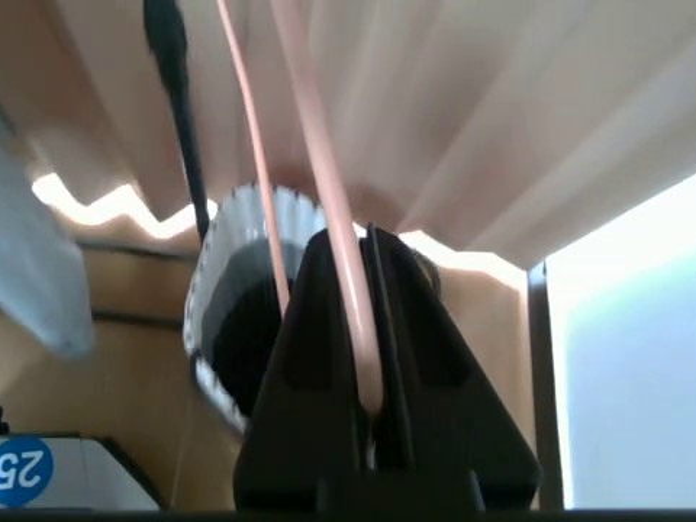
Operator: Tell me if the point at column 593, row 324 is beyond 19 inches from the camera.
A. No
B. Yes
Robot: B. Yes
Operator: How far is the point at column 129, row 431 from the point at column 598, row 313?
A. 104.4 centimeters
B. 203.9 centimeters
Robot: A. 104.4 centimeters
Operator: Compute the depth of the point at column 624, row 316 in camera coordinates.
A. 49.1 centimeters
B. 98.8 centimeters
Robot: B. 98.8 centimeters
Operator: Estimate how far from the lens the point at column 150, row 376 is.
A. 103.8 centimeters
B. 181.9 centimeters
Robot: A. 103.8 centimeters
